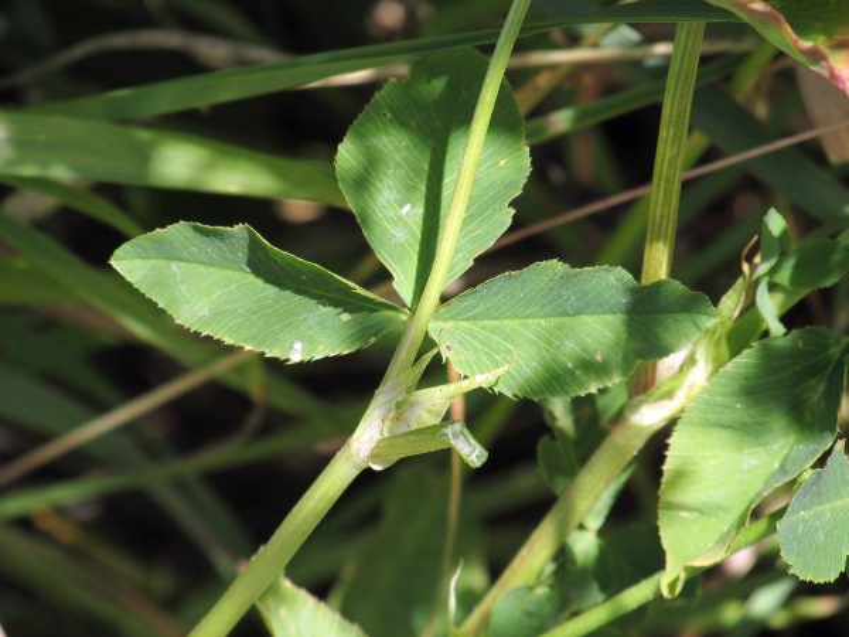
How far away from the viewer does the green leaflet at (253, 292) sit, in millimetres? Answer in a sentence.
From the lens, the green leaflet at (253, 292) is about 113 millimetres away.
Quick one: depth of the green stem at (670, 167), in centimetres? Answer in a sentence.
The distance between the lens and the green stem at (670, 167) is 11.6 centimetres.
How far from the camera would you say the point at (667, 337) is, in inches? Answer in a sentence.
In camera coordinates, the point at (667, 337) has a depth of 4.3 inches.
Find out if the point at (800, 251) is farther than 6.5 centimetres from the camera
Yes.
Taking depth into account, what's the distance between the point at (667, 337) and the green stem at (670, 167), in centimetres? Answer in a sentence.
The green stem at (670, 167) lies at a distance from the point at (667, 337) of about 1.5 centimetres.
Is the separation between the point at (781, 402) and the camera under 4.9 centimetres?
No.
